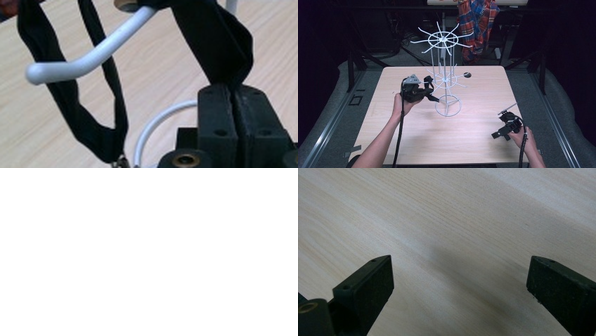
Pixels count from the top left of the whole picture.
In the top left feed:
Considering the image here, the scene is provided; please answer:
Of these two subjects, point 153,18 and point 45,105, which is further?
point 153,18

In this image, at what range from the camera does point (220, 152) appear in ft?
0.267

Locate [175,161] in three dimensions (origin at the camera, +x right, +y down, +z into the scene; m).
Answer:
(0.006, 0.018, 0.076)

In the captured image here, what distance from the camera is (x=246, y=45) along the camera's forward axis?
104 millimetres

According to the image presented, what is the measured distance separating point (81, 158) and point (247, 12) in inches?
11.05

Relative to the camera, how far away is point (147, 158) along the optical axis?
289 millimetres

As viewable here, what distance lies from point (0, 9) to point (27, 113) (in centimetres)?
81.2

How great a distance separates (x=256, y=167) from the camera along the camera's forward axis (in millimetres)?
80

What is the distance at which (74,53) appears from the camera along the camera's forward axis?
1.289ft

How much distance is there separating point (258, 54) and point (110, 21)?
189mm

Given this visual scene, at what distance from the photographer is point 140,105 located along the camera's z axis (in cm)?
33.2

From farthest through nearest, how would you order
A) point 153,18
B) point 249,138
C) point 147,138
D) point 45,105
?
point 153,18
point 45,105
point 147,138
point 249,138

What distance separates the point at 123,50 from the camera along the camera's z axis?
1.276 ft

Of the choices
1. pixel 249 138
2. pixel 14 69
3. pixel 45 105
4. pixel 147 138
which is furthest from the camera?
pixel 14 69

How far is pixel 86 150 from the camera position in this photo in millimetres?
301

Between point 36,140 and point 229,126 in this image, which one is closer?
point 229,126

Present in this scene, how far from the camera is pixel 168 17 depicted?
42.7 cm

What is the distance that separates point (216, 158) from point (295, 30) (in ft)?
1.215

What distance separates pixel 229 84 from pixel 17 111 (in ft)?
0.880

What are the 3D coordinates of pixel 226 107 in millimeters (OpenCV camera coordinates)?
(24, 7, 98)

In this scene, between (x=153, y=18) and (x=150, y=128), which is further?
(x=153, y=18)

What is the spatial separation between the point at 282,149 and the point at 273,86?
0.277 m

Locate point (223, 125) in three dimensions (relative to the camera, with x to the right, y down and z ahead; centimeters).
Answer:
(2.1, 1.1, 8.8)
